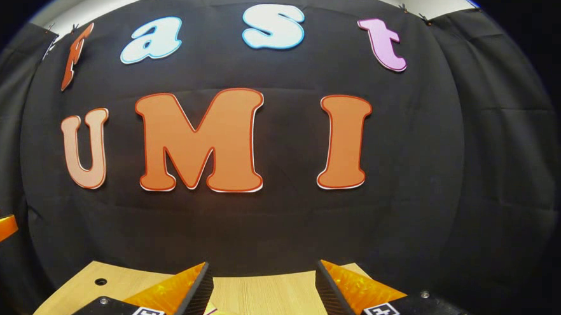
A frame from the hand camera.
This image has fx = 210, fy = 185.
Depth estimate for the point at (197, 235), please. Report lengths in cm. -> Estimated at 54.2 centimeters.
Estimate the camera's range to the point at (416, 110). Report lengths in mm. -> Approximately 607 millimeters.
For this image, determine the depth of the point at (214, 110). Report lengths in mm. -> The point at (214, 110) sits about 507 millimeters away.
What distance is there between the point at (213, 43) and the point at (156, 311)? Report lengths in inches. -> Roughly 25.7 inches.
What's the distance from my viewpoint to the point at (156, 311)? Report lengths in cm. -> It's 4.9 centimeters away.
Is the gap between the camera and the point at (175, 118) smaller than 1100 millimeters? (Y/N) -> Y.
